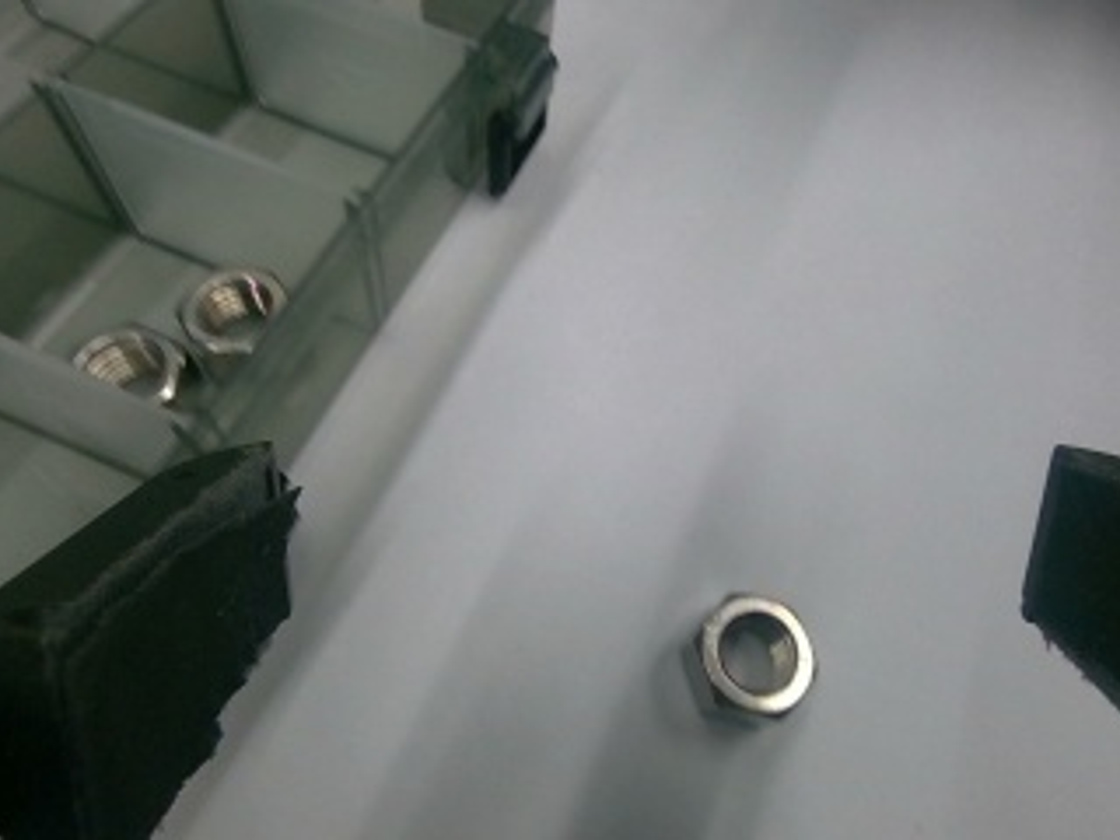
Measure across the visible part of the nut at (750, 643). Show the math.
Actual span: about 2.1 cm
Endpoints: (750, 596), (750, 719)
Apparent span = 719 - 596 = 123 px
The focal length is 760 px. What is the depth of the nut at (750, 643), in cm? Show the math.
Depth = focal length * actual span / apparent span = 760 * 2.1 / 123 = 13.0 cm
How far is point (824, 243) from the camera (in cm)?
20.1
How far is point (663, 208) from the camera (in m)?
0.20
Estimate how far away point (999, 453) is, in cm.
17.9
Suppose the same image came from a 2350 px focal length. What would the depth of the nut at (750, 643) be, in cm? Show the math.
Depth = focal length * actual span / apparent span = 2350 * 2.1 / 123 = 40.1 cm
